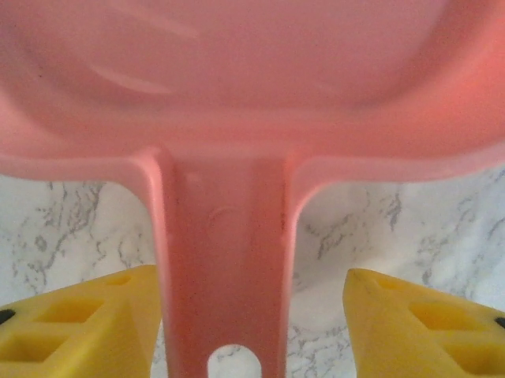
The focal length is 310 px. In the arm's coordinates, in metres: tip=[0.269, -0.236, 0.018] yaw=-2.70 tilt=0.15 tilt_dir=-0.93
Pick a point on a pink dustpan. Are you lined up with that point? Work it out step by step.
Pink dustpan: pixel (223, 108)
Going straight down, the gripper lands at: (254, 283)
Offset right in the image ≈ -0.008 m
Offset up in the image ≈ 0.053 m
Image right, in the arm's axes = (cos(yaw), sin(yaw)) = (cos(-2.70), sin(-2.70)) = (-0.904, -0.427)
Image up, in the arm's axes = (-sin(yaw), cos(yaw)) = (0.427, -0.904)
Move = offset right * image right + offset up * image up = -0.008 * (-0.904, -0.427) + 0.053 * (0.427, -0.904) = (0.030, -0.044) m
Goal = tip + move = (0.269, -0.236) + (0.030, -0.044) = (0.299, -0.280) m
Length of the move = sqrt(0.030^2 + (-0.044)^2) = 0.053 m
Lined up (within 0.02 m)? 0.053 >= 0.02, so no
